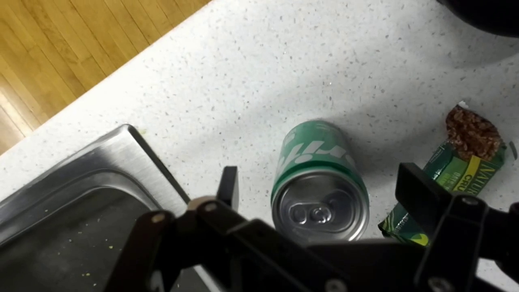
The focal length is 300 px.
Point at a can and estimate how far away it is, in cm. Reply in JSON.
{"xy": [319, 199], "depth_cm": 17.0}
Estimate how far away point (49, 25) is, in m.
1.164
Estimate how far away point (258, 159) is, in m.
0.273
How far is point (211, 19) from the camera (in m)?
0.239
